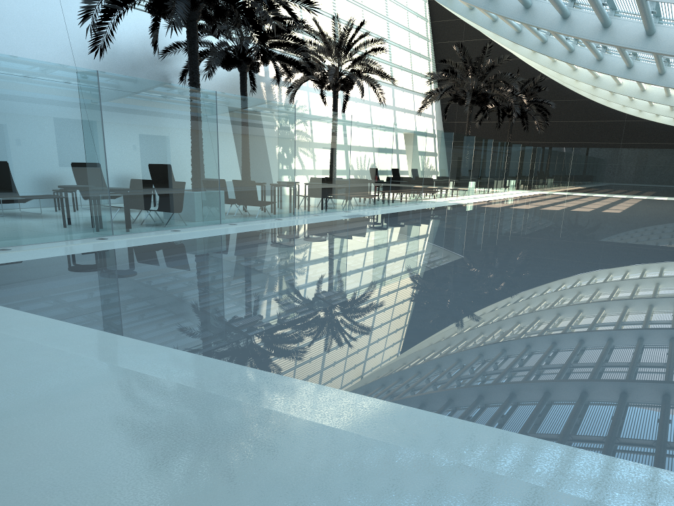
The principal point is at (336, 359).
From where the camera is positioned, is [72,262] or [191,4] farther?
[191,4]

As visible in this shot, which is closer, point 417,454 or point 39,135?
point 417,454

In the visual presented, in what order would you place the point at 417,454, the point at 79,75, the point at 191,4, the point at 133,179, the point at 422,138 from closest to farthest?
the point at 417,454 < the point at 79,75 < the point at 133,179 < the point at 191,4 < the point at 422,138

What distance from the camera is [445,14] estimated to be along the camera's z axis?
3779 centimetres

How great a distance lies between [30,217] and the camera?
882 cm

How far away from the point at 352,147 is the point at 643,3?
8.12 meters

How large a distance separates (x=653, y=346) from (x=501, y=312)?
1.45 meters

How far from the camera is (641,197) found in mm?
32842

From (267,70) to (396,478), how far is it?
24335 mm

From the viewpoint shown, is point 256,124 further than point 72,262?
Yes

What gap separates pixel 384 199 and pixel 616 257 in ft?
34.1

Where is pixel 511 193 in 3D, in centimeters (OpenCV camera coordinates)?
(990, -946, 3262)

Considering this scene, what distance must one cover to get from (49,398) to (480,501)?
248cm

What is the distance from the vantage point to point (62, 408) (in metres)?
3.20

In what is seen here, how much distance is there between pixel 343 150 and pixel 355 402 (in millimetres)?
14210

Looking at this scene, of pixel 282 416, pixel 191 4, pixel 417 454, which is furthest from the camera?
pixel 191 4

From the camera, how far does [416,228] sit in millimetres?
13396

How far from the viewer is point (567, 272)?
27.0 feet

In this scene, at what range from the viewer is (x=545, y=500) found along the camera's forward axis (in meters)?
2.46

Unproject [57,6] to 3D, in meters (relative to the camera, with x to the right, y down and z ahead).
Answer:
(-7.61, -9.63, 15.63)

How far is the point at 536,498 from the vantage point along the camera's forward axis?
8.12 feet

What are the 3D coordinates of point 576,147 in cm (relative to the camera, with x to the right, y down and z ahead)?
(1501, -1333, 3600)

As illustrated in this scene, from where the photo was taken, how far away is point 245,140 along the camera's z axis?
12687 millimetres
